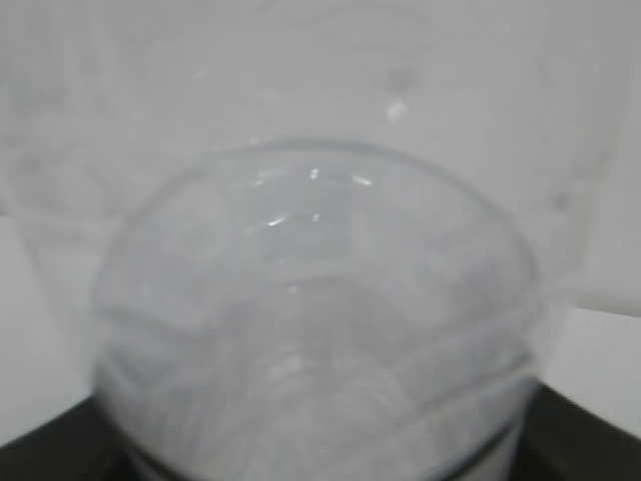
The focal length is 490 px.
> Which is at a greater distance from the camera, pixel (4, 425) or pixel (49, 337)?
Pixel (49, 337).
> Is the camera more than 16 inches away from pixel (616, 160)? Write 1 for yes and 0 for no.
0
> Under 7 inches from the camera, pixel (585, 393)? Write 1 for yes and 0 for no.
0
> Depth to pixel (474, 61), please. Report lengths in inches.
Around 11 inches.
> What's the camera depth reading for pixel (614, 92)? Report lengths in inches.
Around 10 inches.
